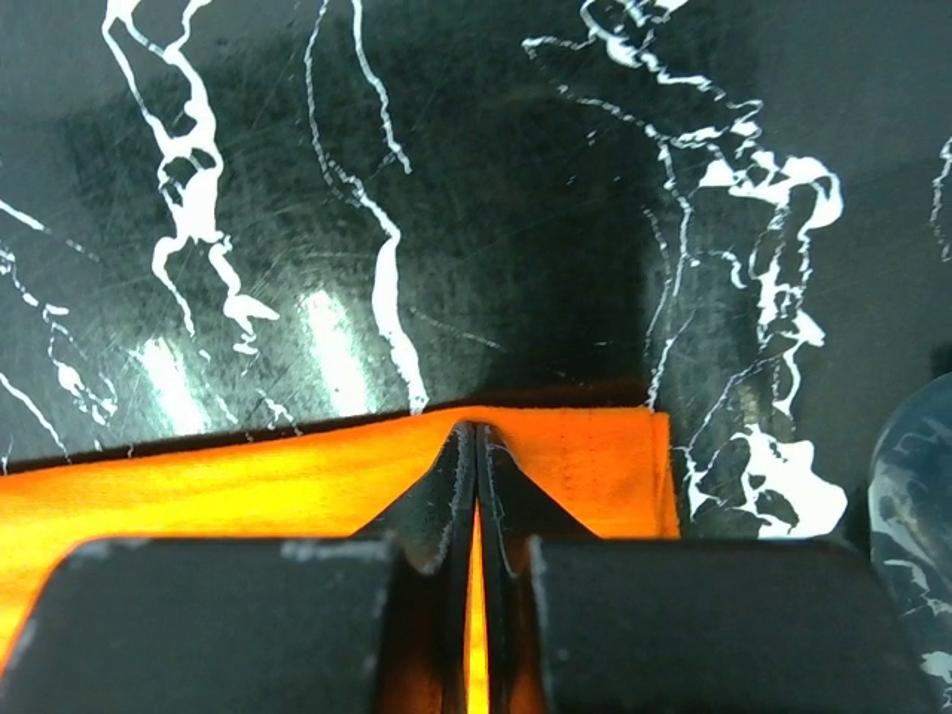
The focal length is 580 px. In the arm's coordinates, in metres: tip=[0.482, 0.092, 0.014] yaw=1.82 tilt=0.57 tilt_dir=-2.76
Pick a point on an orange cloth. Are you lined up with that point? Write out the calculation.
Orange cloth: pixel (597, 460)
Spot straight below the gripper: (476, 432)
Error right in the picture ≈ 0.030 m
Error up in the picture ≈ -0.003 m
Picture right, in the arm's axes = (cos(yaw), sin(yaw)) = (cos(1.82), sin(1.82)) = (-0.247, 0.969)
Picture up, in the arm's axes = (-sin(yaw), cos(yaw)) = (-0.969, -0.247)
Move = error right × picture right + error up × picture up = 0.030 × (-0.247, 0.969) + (-0.003) × (-0.969, -0.247) = (-0.005, 0.030) m
Target = tip + move = (0.482, 0.092) + (-0.005, 0.030) = (0.477, 0.122) m
Length of the move = √((-0.005)² + 0.030²) = 0.030 m
Lined up (within 0.02 m)? 0.030 ≥ 0.02, so no
